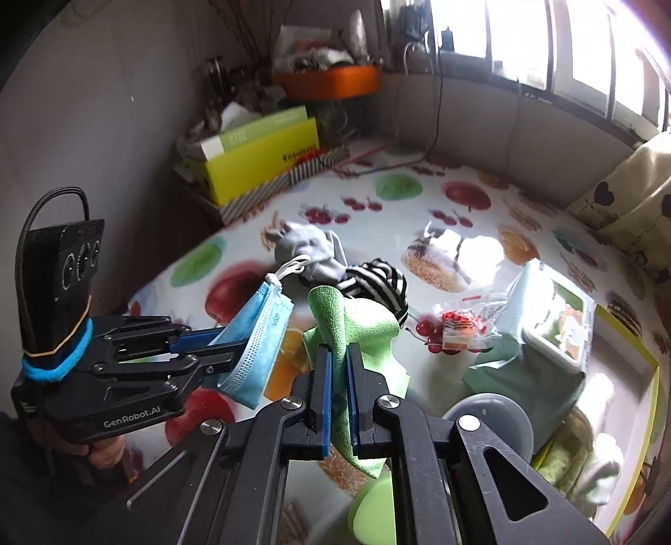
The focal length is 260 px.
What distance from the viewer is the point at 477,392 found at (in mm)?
162

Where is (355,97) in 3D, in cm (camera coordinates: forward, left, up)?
(54.2, -5.2, 48.8)

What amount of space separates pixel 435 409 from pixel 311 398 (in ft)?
0.490

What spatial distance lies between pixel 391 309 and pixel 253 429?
0.181 meters

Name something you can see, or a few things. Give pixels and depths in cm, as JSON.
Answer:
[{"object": "green cloth", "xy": [349, 330], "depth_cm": 12.5}, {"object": "black-and-white striped cloth", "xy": [381, 281], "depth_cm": 22.6}, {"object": "grey lid", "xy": [491, 419], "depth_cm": 12.0}, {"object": "orange bin", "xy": [328, 80], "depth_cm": 44.5}, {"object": "snack packet", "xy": [461, 326], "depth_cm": 19.5}, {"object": "grey glove", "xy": [310, 246], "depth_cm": 27.4}]

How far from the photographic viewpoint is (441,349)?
21.9 cm

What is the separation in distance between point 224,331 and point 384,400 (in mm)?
123

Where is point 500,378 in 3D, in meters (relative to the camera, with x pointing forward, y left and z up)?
(0.147, -0.117, -0.066)

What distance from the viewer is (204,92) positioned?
0.719m

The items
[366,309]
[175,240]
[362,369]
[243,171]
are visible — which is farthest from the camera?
[175,240]

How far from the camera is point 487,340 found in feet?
0.562

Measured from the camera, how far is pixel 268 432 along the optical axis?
0.210 feet

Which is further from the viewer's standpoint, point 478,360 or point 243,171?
point 243,171

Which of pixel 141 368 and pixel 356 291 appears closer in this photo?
pixel 141 368

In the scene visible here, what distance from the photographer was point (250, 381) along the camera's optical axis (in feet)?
0.484

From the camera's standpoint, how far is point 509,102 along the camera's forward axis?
1.109ft

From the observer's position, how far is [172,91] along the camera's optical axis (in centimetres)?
64.3

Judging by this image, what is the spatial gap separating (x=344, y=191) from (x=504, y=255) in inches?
10.80
